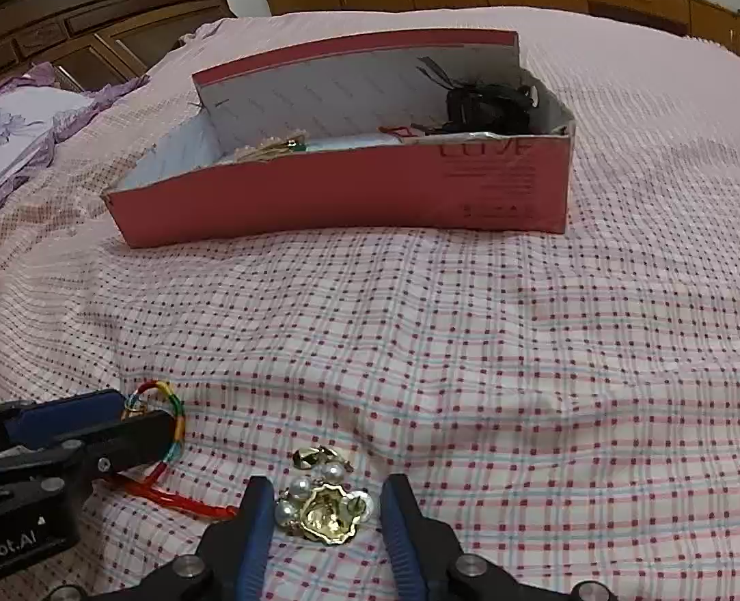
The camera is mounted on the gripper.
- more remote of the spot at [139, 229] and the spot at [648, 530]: spot at [139, 229]
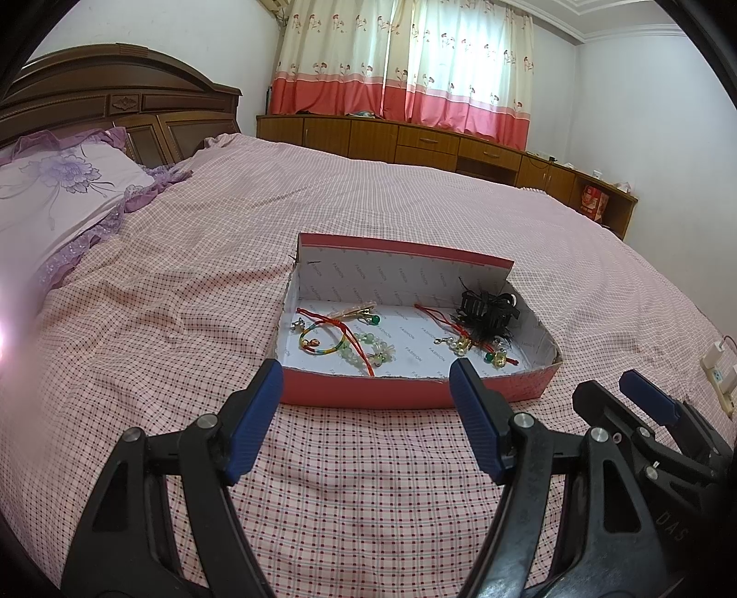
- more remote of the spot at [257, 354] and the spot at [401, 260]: spot at [401, 260]
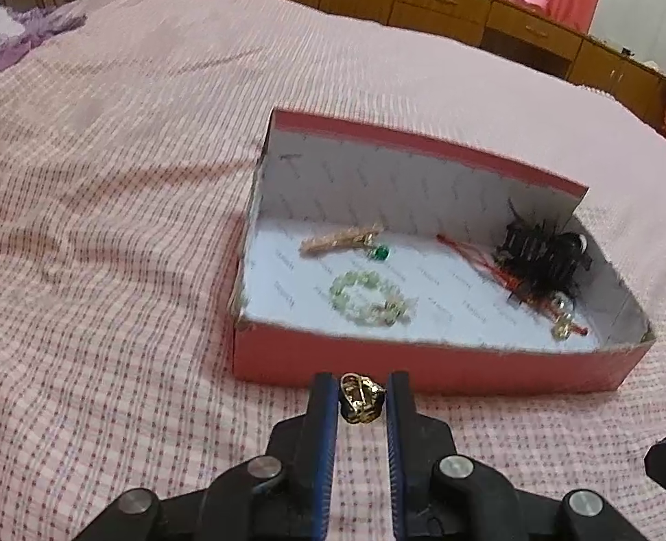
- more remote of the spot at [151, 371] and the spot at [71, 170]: spot at [71, 170]
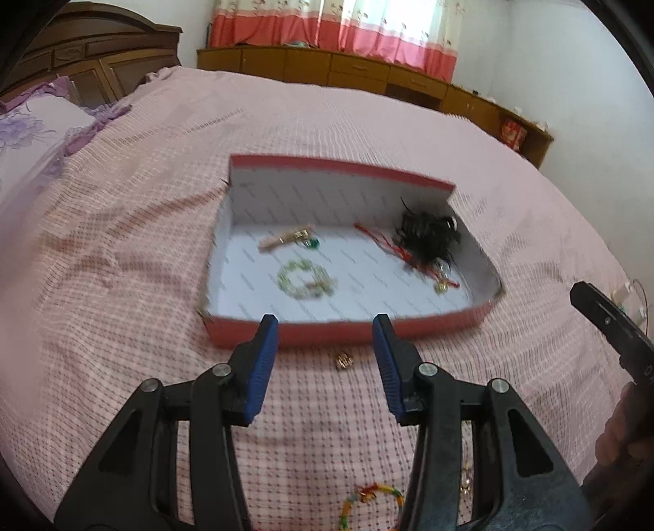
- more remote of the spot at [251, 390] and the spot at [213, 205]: spot at [213, 205]
